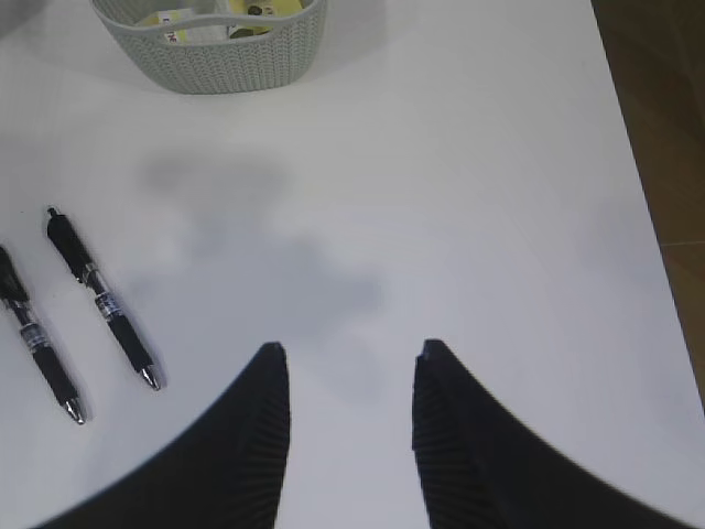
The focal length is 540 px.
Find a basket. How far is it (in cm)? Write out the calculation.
Pixel: (209, 56)
Endpoints: (120, 47), (318, 47)
Apparent size = 318 - 120 = 198 px
True size ~ 13.1 cm
Distance from the camera = focal length * true size / apparent size = 540 * 13.1 / 198 = 35.7 cm
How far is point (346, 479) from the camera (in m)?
0.338
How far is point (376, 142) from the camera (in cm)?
40.9
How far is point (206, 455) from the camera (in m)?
0.074
